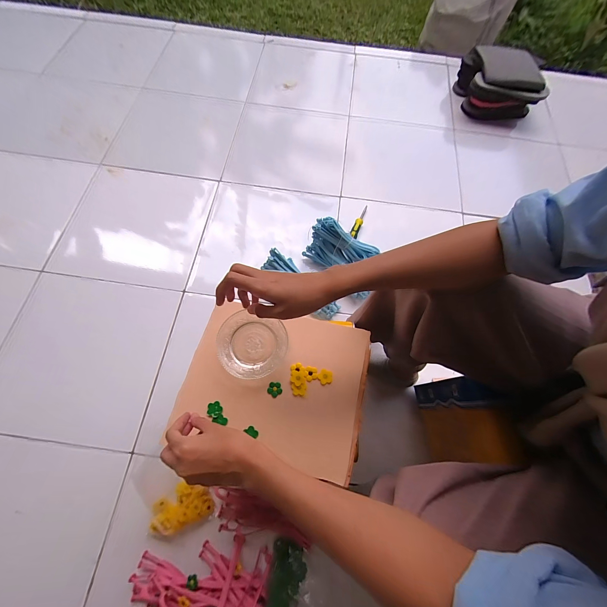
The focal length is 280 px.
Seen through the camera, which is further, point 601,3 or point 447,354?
point 601,3

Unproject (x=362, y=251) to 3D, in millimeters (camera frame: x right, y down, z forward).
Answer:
(154, -136, 727)

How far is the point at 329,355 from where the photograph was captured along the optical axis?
1.524ft

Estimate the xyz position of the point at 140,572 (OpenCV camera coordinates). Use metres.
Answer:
(-0.306, 0.505, 0.522)

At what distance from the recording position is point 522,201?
269mm

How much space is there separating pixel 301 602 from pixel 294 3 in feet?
7.80

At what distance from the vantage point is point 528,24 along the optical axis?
1346mm

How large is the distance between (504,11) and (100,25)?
157.9 cm

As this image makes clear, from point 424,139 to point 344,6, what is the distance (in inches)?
44.61

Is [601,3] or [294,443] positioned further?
[601,3]

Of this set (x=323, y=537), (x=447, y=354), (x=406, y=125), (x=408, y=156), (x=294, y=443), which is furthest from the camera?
(x=408, y=156)

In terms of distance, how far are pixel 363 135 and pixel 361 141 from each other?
0.071 ft

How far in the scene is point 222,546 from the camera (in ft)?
1.80

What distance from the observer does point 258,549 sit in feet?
1.83

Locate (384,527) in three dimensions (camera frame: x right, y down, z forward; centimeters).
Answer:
(7.0, 19.3, 24.0)

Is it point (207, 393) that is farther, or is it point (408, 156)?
point (408, 156)

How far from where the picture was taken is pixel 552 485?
1.016 ft

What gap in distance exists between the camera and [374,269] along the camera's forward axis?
0.32 m

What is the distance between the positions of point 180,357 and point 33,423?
1.046ft

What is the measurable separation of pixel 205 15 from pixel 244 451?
2186mm

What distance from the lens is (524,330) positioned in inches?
13.27

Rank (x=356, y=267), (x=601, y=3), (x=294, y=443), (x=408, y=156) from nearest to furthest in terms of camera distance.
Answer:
(x=356, y=267) < (x=294, y=443) < (x=408, y=156) < (x=601, y=3)

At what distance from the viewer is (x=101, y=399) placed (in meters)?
0.65
